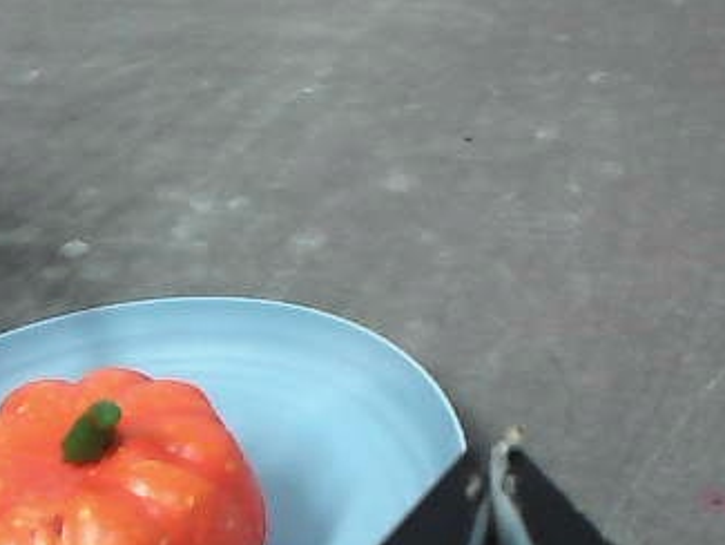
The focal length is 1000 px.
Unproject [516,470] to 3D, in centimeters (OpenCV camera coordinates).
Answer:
(1.9, 2.4, 12.0)

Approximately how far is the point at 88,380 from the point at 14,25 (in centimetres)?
53.7

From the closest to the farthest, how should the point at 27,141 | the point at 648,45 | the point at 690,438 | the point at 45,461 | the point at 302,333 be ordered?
1. the point at 45,461
2. the point at 690,438
3. the point at 302,333
4. the point at 27,141
5. the point at 648,45

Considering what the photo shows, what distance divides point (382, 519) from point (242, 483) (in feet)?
0.17

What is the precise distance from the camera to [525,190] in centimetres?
46.1

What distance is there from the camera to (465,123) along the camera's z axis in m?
0.53

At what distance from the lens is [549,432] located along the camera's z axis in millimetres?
320

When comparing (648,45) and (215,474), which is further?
(648,45)

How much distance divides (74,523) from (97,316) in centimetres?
14.1

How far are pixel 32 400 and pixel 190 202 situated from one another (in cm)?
22.6

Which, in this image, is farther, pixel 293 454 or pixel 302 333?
pixel 302 333

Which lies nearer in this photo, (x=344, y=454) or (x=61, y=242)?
(x=344, y=454)

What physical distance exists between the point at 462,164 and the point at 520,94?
0.293 ft

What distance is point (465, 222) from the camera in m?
0.44

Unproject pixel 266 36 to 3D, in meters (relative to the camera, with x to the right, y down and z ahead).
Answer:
(-0.062, -0.156, 0.682)

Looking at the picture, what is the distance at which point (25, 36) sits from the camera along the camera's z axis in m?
0.72

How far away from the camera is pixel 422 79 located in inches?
23.35

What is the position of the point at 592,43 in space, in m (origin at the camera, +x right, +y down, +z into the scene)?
(0.144, -0.144, 0.619)

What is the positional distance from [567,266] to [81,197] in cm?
23.9

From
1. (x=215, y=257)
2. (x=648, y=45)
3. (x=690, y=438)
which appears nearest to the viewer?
(x=690, y=438)

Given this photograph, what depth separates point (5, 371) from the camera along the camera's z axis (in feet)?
1.16

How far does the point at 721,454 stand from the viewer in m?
0.30

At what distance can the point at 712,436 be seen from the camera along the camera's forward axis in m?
0.31
